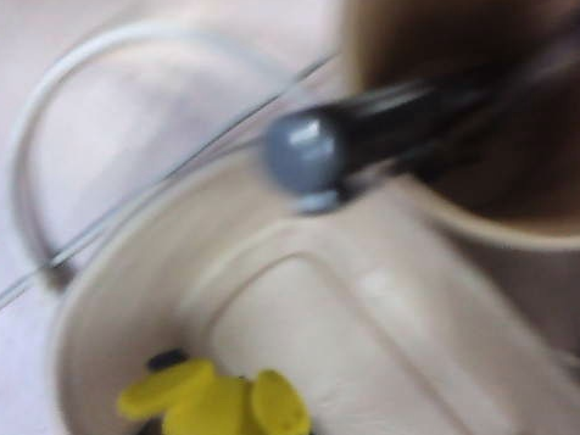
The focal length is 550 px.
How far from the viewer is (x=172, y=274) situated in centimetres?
17.6

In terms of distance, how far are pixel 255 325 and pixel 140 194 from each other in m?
0.062

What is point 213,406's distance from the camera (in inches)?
3.84

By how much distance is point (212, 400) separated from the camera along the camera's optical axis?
0.098 meters

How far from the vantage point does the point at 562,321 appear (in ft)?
0.591

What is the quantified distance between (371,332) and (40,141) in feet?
0.449

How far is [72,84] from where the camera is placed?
0.203 metres

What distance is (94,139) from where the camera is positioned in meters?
0.201

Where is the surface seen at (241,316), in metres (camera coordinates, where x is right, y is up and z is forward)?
(-0.017, -0.034, 0.191)

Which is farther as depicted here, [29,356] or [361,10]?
[29,356]

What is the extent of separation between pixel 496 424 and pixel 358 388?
44mm

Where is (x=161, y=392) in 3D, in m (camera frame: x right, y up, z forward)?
(-0.022, -0.030, 0.095)

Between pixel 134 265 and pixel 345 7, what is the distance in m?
0.096

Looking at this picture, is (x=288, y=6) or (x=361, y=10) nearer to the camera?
(x=361, y=10)

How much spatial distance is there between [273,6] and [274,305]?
0.105 metres

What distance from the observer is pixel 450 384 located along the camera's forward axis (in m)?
0.182

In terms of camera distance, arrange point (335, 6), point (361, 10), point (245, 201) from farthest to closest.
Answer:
point (335, 6) > point (245, 201) > point (361, 10)

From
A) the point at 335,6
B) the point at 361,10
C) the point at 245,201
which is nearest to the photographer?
the point at 361,10

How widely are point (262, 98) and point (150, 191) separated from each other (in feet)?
0.171

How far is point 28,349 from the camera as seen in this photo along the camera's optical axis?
20.2 cm

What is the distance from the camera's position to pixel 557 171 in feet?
0.504

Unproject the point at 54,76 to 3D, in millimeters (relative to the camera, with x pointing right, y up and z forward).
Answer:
(-86, 52, 202)

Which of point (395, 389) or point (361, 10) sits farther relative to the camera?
point (395, 389)
